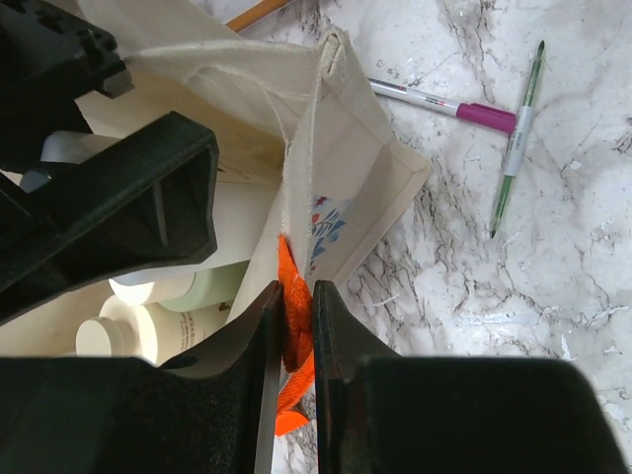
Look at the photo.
Compute the depth of the spot at pixel (14, 254) in camera coordinates.
A) 12.9 cm B) 18.7 cm C) 27.0 cm D) 8.9 cm
-> D
What depth would a depth sensor at the camera report for the spot at pixel (414, 337)?
A) 31.8 cm B) 69.0 cm C) 149.8 cm D) 325.2 cm
-> A
Which of the two, the spot at pixel (202, 280) or the spot at pixel (186, 118), is further from the camera?
A) the spot at pixel (202, 280) B) the spot at pixel (186, 118)
-> A
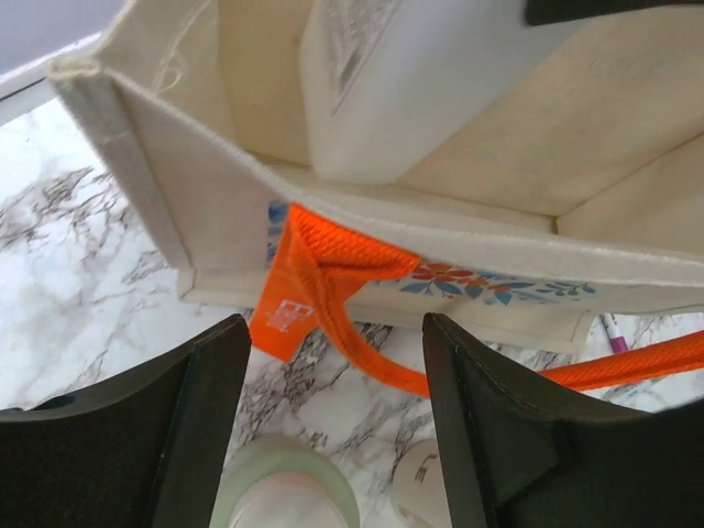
Compute the depth of the spot at pixel (645, 77) in camera coordinates.
A) 17.0 cm B) 11.6 cm C) 24.8 cm D) 8.0 cm
-> C
What depth would a depth sensor at the camera report for the spot at pixel (553, 387)?
A) 18.2 cm B) 8.3 cm C) 3.8 cm
-> B
Which of the two, the spot at pixel (375, 101) or the spot at pixel (20, 344), is further from the camera?
A) the spot at pixel (375, 101) B) the spot at pixel (20, 344)
-> B
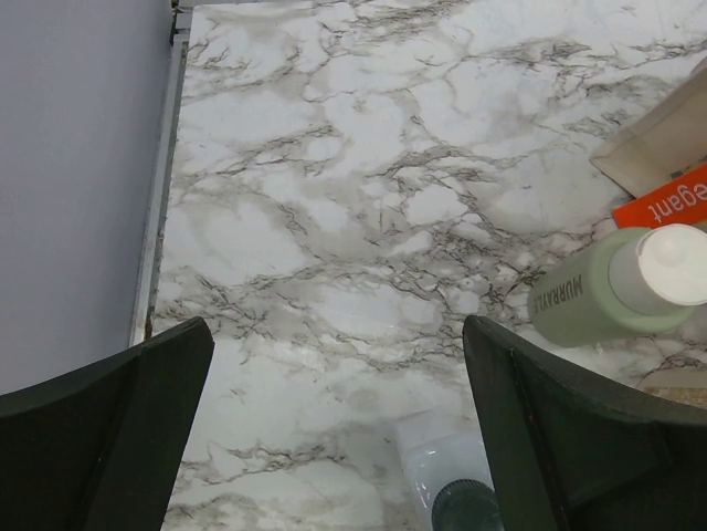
Compute the depth of the spot at pixel (314, 398) in camera coordinates.
A) 66.3 cm B) 38.0 cm
-> B
What depth would a depth sensor at the camera report for the spot at pixel (289, 420)?
A) 37.7 cm B) 18.3 cm
-> A
Which of the two, the spot at pixel (361, 498) or the spot at pixel (330, 132), is further from the camera?
A) the spot at pixel (330, 132) B) the spot at pixel (361, 498)
-> A
